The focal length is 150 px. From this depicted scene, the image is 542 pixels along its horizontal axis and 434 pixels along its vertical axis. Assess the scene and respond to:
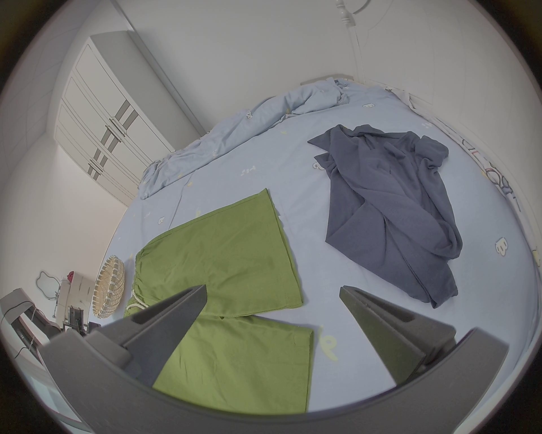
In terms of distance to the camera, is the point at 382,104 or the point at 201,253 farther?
the point at 382,104

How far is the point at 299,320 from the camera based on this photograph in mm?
176

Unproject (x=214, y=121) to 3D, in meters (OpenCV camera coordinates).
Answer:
(-0.602, -1.019, 1.349)

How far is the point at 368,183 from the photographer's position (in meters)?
0.227

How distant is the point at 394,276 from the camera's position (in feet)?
0.501

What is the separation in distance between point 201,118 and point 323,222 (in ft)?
5.626

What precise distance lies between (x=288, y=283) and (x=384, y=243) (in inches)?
6.05

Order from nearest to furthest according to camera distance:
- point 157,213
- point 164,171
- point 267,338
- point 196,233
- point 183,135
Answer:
point 267,338
point 196,233
point 157,213
point 164,171
point 183,135

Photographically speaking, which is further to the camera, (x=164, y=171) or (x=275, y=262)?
(x=164, y=171)

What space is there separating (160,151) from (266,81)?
3.814ft

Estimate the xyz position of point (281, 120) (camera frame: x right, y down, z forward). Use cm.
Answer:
(4.4, -42.4, 57.2)

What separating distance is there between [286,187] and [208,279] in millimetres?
254

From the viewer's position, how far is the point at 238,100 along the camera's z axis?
1184 mm

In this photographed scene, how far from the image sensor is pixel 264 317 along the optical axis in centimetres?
19.4

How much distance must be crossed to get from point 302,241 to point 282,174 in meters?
0.194

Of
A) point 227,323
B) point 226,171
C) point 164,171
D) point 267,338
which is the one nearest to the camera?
point 267,338

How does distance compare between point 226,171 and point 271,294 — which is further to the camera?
point 226,171

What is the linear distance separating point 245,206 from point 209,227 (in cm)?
10.5

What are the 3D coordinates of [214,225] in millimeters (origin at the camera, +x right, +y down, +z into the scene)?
(-138, 22, 344)

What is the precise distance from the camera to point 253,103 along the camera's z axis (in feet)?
3.975

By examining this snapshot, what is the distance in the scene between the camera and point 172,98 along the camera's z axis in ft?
3.465

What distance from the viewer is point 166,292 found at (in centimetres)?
25.8

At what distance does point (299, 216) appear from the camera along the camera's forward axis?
27.6cm
